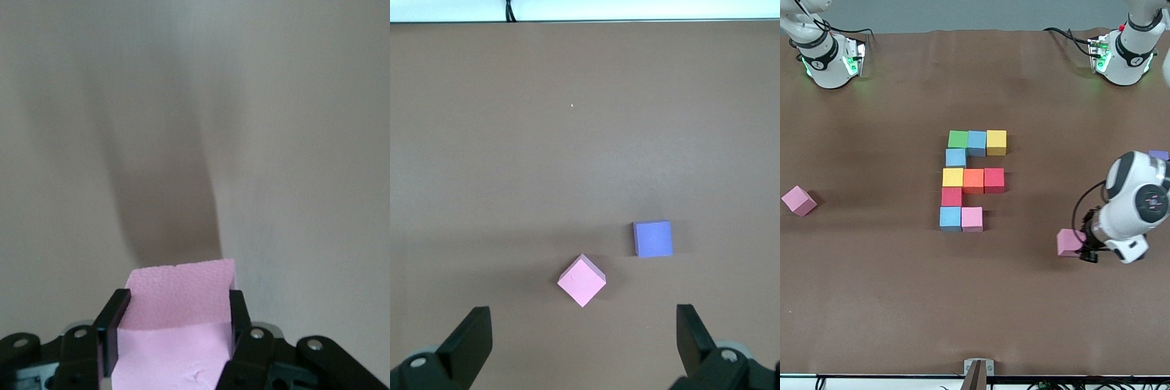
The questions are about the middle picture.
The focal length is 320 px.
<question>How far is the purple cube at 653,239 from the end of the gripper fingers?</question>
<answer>39.3 cm</answer>
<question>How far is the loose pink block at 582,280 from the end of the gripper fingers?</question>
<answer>39.3 cm</answer>
